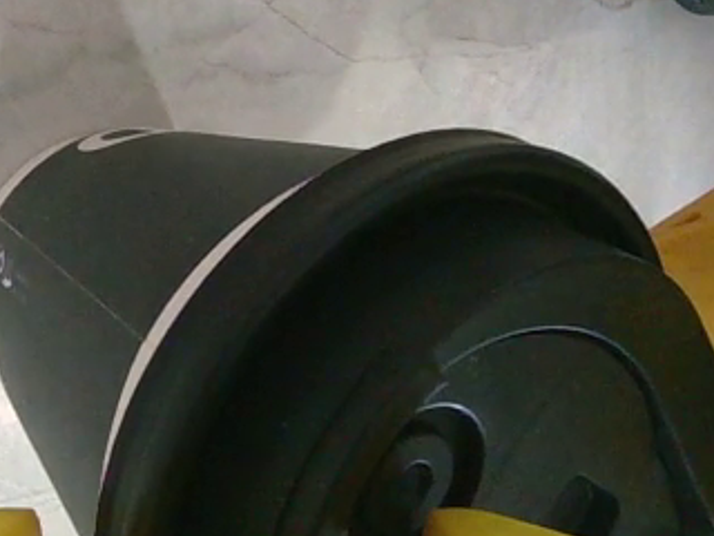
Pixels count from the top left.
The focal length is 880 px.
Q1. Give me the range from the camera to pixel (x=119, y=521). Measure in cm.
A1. 9.5

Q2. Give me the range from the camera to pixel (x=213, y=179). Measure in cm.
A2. 13.4

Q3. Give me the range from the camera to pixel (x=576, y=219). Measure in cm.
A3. 12.4

